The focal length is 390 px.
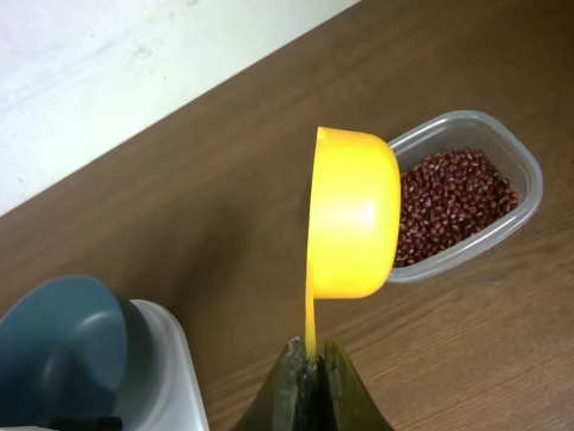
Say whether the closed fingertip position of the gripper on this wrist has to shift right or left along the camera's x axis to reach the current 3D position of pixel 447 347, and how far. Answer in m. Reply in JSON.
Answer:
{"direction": "right", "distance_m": 0.131}

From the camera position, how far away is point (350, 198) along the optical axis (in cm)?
10.8

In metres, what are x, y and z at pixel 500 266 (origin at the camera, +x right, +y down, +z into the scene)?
(0.192, 0.046, 0.333)

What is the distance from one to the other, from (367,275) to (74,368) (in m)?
0.404

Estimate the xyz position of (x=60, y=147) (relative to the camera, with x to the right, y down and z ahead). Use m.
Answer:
(-0.321, -0.096, 0.578)

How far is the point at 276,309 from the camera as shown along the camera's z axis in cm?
39.8

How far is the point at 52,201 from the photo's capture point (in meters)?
0.607

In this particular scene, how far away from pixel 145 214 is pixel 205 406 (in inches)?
10.04

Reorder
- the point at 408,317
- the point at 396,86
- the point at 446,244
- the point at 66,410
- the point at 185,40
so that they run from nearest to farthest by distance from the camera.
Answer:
the point at 446,244 → the point at 408,317 → the point at 66,410 → the point at 396,86 → the point at 185,40

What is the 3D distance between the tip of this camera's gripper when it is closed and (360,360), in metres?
0.276

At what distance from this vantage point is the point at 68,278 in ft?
1.229

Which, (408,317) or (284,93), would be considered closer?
(408,317)

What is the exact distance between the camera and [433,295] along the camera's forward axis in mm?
345

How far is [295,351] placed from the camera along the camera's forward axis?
0.274ft

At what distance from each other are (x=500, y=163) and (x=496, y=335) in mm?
148

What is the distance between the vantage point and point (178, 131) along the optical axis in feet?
1.871

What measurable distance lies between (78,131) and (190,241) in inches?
9.79

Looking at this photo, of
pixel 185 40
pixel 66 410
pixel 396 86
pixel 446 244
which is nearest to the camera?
pixel 446 244

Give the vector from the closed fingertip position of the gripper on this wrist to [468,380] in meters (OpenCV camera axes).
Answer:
(0.142, 0.101, 0.213)

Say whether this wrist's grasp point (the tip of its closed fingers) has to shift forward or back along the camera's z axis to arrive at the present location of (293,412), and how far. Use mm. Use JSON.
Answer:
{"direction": "back", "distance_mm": 33}

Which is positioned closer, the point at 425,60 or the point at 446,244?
the point at 446,244

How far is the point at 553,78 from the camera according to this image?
1.272 ft

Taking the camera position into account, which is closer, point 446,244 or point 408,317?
point 446,244

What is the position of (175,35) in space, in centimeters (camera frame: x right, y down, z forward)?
(-14.1, -22.9, 50.5)

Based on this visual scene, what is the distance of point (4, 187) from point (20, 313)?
0.298 m

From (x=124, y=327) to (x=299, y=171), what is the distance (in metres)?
0.244

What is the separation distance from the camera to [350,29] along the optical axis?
53.1 cm
